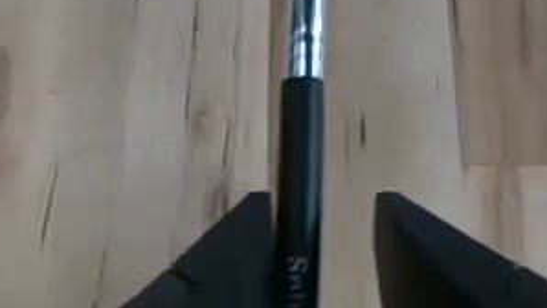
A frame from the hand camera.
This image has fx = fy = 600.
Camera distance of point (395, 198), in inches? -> It's about 4.1 in away.
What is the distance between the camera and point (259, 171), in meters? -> 0.131 m from the camera.
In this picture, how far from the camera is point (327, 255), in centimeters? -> Depth: 12.8 cm.
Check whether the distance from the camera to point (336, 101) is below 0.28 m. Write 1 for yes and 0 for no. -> 1
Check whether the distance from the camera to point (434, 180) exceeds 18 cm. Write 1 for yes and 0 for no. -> 0
